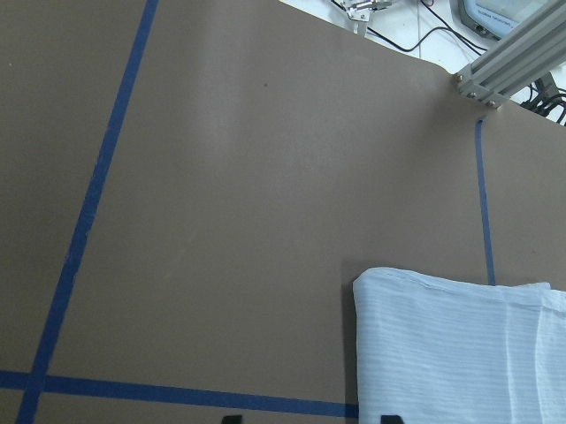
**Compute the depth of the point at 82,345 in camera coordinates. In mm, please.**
273 mm

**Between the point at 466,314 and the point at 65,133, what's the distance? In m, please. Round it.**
0.39 m

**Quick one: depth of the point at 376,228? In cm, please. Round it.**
40 cm

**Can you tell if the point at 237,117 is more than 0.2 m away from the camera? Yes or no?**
Yes

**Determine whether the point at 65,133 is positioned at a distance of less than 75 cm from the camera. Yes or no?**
Yes

